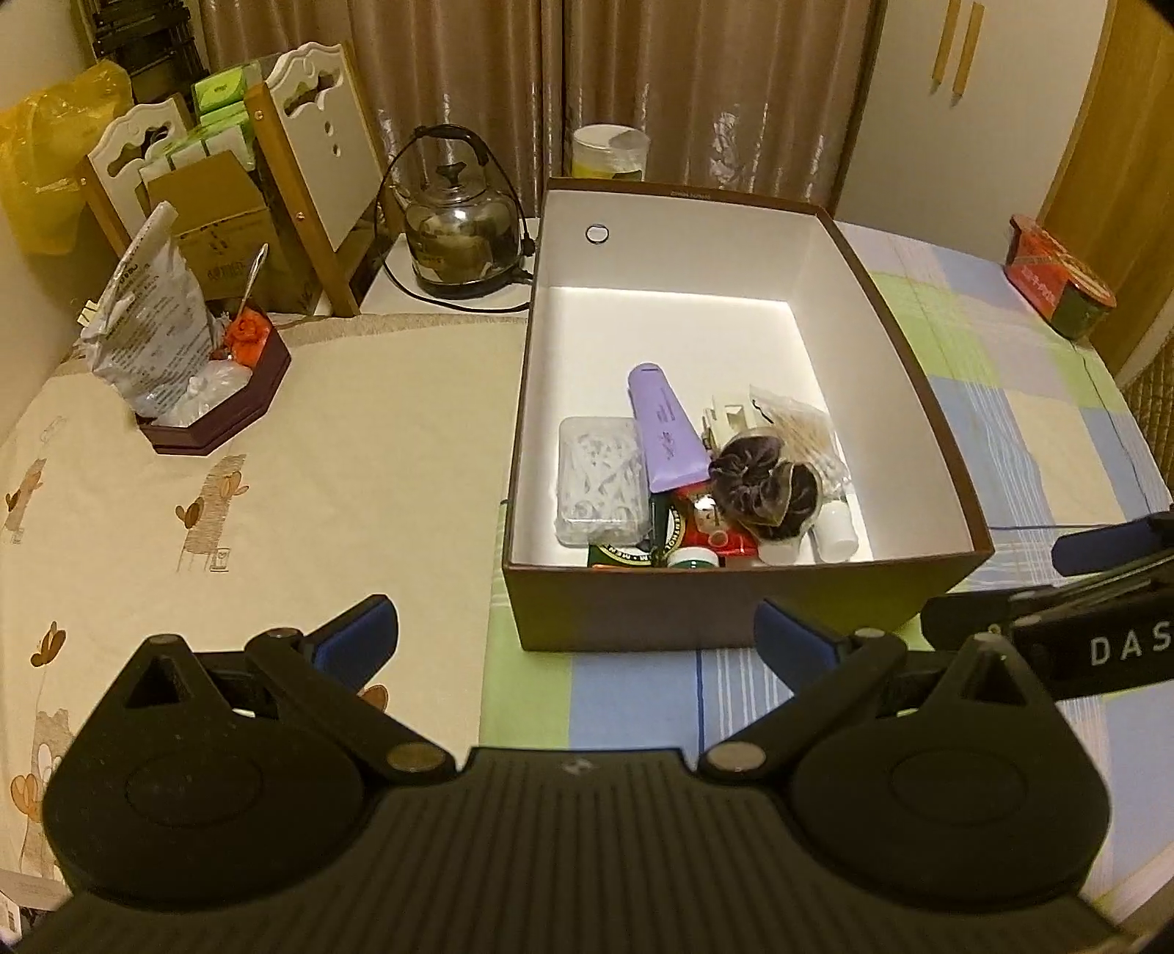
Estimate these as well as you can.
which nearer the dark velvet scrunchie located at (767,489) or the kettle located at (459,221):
The dark velvet scrunchie.
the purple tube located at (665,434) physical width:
3.6 cm.
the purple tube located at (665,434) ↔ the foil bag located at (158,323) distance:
85.6 cm.
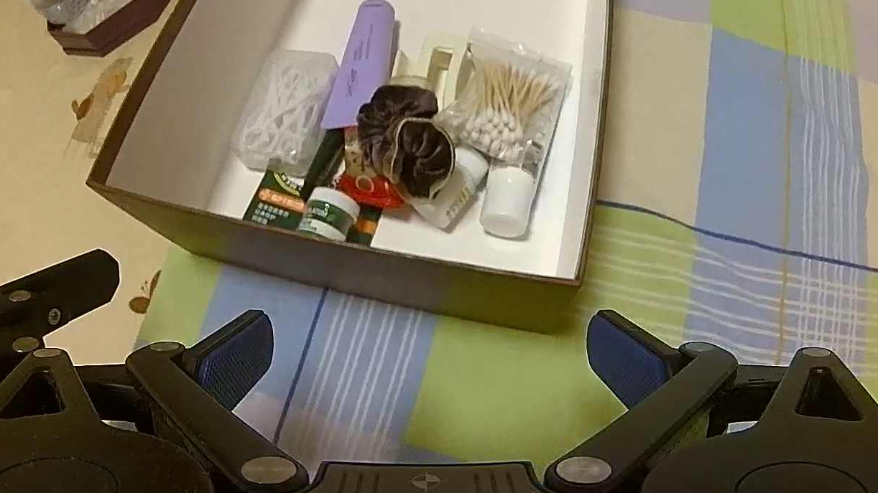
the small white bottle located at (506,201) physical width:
2.9 cm.
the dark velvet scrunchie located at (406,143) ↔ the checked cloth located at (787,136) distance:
27.9 cm.
